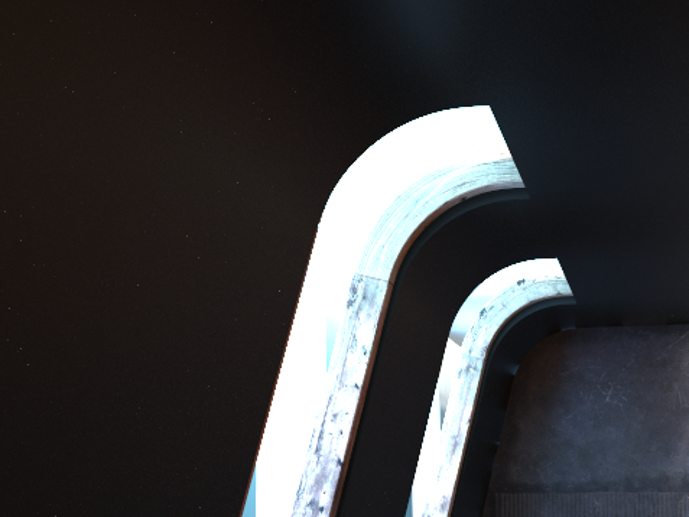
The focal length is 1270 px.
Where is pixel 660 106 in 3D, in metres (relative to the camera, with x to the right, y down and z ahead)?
(1.16, -0.56, 4.59)

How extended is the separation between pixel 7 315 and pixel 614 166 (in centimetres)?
333

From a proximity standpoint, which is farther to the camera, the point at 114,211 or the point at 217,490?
the point at 217,490

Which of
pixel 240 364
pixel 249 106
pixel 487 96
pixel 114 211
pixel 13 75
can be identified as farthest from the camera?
pixel 487 96

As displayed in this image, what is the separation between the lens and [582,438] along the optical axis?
1048cm

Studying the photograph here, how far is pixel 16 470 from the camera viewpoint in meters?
2.93

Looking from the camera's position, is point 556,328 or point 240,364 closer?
point 240,364

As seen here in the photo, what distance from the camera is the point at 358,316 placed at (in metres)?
5.98

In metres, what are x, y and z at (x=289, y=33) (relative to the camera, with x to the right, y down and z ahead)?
(-0.16, -0.64, 3.58)

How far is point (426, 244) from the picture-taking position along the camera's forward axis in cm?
613

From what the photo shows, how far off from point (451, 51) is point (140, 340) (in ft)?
4.58

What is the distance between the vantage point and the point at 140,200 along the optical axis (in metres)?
3.22

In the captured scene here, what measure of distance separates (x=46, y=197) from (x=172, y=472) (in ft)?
4.34

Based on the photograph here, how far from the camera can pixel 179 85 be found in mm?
3272

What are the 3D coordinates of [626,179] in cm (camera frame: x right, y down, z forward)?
(126, -35, 566)

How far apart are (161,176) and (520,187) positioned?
9.87ft

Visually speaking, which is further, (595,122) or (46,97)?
(595,122)

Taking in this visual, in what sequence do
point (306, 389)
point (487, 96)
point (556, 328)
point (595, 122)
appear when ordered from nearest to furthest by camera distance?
point (487, 96), point (595, 122), point (306, 389), point (556, 328)

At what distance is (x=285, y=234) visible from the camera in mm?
4338

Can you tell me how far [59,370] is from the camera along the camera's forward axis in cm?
302

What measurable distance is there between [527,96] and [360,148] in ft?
2.08

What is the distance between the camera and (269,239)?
4.20m

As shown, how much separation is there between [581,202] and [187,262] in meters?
2.97
